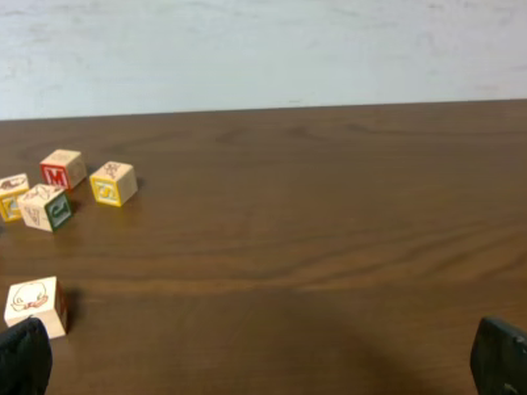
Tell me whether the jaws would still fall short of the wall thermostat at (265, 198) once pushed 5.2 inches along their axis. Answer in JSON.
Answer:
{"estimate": null}
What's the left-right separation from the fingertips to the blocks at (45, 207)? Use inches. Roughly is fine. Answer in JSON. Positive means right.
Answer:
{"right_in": -7}
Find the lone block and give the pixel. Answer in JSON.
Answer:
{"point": [36, 303]}
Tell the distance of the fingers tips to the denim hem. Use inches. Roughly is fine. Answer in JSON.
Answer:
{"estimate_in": null}
